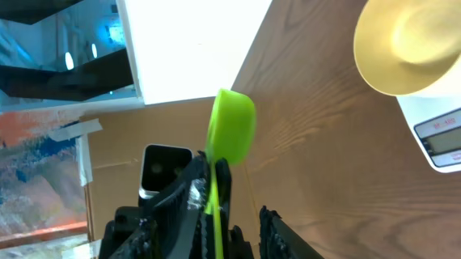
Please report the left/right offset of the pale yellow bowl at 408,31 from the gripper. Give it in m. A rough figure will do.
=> 0.23 meters right.
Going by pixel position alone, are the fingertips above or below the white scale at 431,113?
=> Below.
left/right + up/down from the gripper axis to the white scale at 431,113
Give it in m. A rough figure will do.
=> 0.26 meters right; 0.02 meters down.
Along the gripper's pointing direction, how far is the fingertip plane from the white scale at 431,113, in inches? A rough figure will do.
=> 8 inches.
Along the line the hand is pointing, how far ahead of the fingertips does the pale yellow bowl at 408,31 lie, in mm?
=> 244 millimeters.
